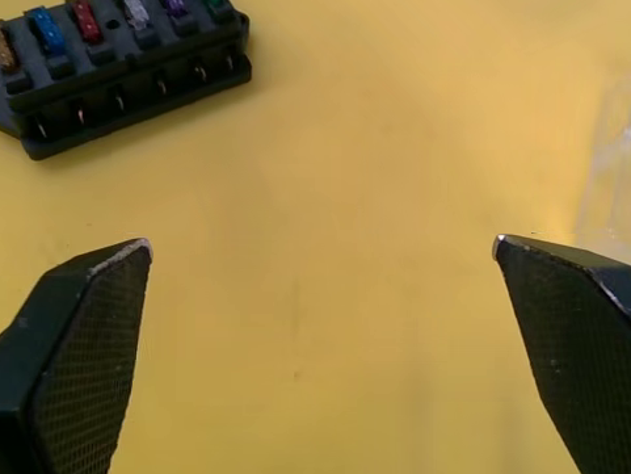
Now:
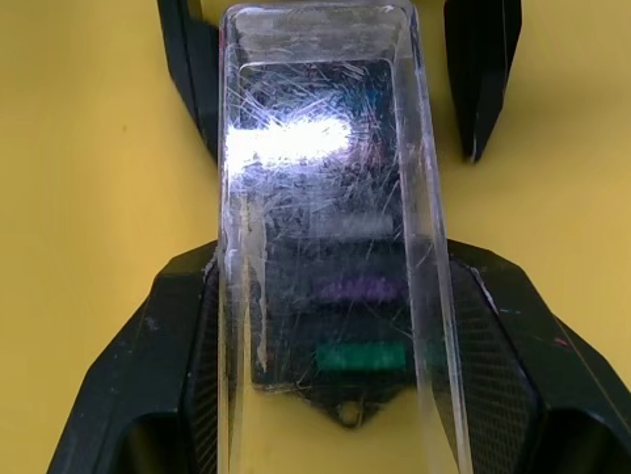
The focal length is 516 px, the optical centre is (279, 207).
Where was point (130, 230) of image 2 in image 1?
out of view
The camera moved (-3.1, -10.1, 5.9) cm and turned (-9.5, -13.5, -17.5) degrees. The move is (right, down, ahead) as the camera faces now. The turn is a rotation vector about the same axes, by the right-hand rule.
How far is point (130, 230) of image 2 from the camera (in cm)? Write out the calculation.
In image 1: out of view, so can't triangulate
Depth: about 14.5 cm
